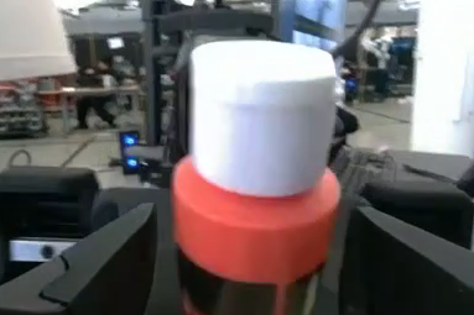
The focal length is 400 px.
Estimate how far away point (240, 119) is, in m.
0.063
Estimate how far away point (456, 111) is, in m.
3.632
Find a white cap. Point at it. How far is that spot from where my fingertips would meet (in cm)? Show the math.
Where the fingertips would meet: at (257, 221), depth: about 11.0 cm
White cap: at (261, 79), depth: about 6.0 cm
Ahead = object depth - fingertip depth = 6.0 - 11.0 = -5.0 cm
Right of the fingertips: about -0.4 cm
Down from the fingertips: about -3.0 cm
Straight-line distance = sqrt(ahead^2 + right^2 + down^2) = sqrt((-5.0)^2 + (-0.4)^2 + (-3.0)^2) = 5.8 cm
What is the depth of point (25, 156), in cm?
467.7
